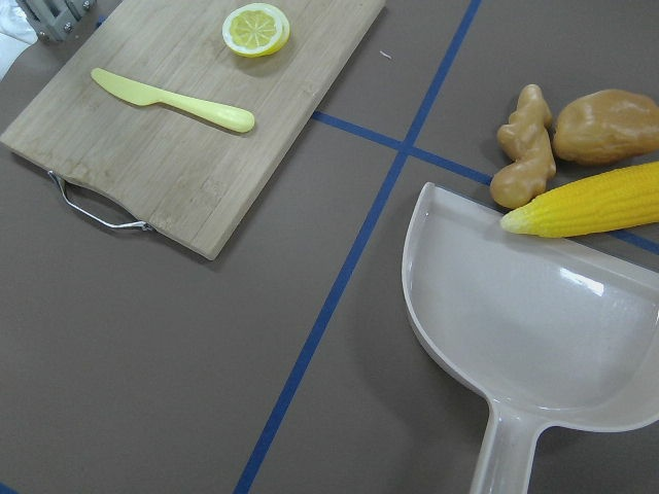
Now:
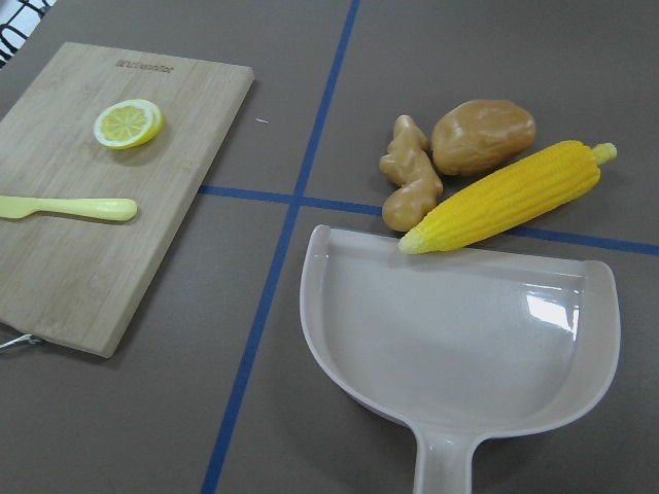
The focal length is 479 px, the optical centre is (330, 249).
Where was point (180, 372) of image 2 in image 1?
[273, 288]
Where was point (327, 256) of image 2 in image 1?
[427, 214]
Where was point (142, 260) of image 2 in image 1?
[253, 176]
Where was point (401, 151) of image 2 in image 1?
[523, 124]
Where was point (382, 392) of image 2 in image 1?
[453, 352]
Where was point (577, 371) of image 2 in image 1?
[636, 378]
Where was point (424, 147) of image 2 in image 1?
[547, 124]
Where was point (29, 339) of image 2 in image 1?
[143, 226]
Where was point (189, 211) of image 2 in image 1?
[301, 135]
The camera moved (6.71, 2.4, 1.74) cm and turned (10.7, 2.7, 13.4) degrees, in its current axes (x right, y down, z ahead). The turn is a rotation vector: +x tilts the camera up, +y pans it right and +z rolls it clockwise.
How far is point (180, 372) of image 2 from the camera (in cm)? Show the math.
In image 1: (273, 288)
Lens distortion: small
With the camera's turn undone = (273, 288) rotated by (-10.7, -2.7, -13.4) degrees = (269, 396)
Parallax in x = 269 - 180 = 89 px
Pixels from centre = 269 - 330 = -61 px
Depth = (focal length × move right - pixels from centre × move ahead) / parallax = (479 × 6.71 - (-61) × 1.74) / 89 = (3214.09 - (-106.14)) / 89 = 3320.23 / 89 = 37.3 cm
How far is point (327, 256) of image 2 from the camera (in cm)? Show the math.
In image 1: (427, 214)
Lens distortion: small
With the camera's turn undone = (427, 214) rotated by (-10.7, -2.7, -13.4) degrees = (404, 284)
Parallax in x = 404 - 327 = 77 px
Pixels from centre = 404 - 330 = 74 px
Depth = (focal length × move right - pixels from centre × move ahead) / parallax = (479 × 6.71 - 74 × 1.74) / 77 = (3214.09 - 128.76) / 77 = 3085.33 / 77 = 40.1 cm
